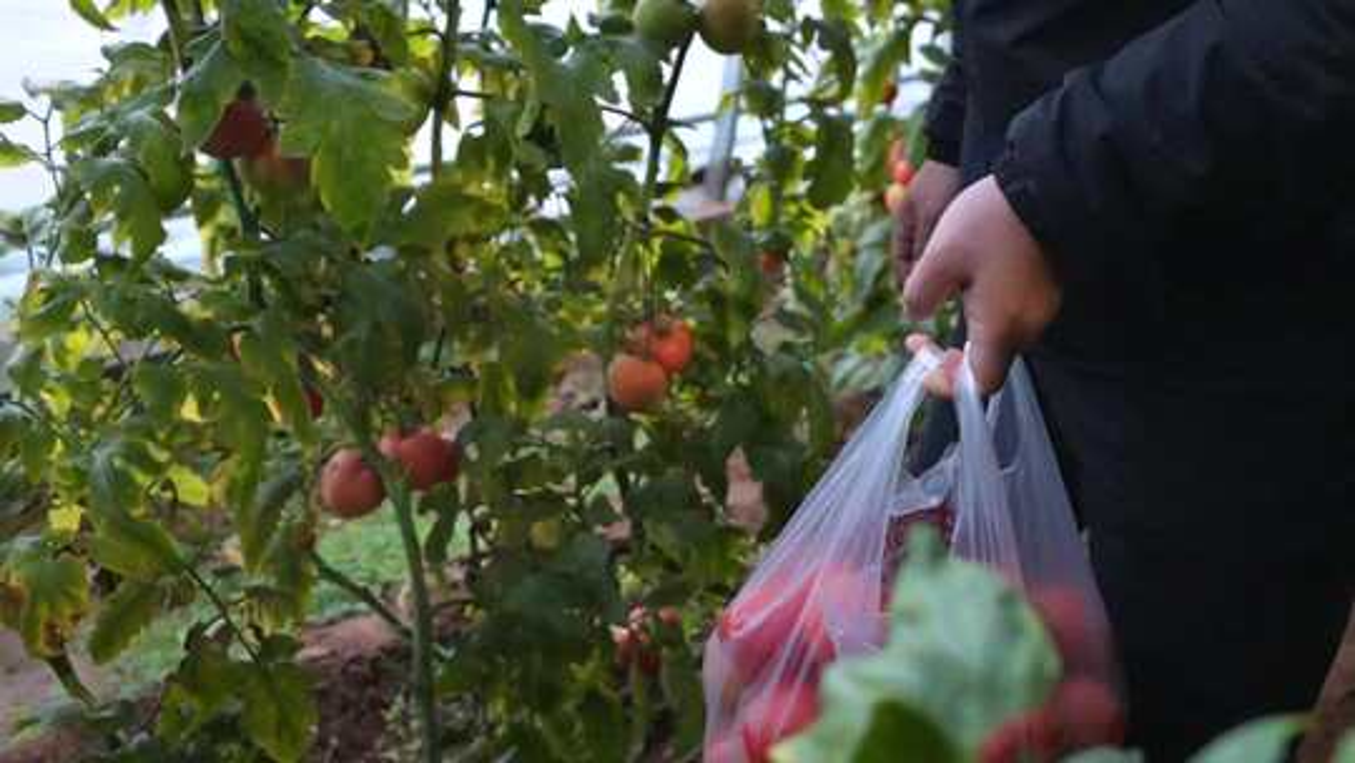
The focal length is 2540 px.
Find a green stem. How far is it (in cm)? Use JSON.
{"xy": [648, 184], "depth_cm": 196.1}
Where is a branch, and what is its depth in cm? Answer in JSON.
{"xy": [360, 596], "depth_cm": 192.6}
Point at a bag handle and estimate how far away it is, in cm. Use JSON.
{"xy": [982, 485], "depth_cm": 147.5}
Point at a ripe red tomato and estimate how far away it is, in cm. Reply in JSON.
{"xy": [761, 623], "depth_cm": 145.6}
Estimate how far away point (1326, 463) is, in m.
1.45
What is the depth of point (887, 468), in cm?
149.8
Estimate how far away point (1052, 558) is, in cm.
148.0
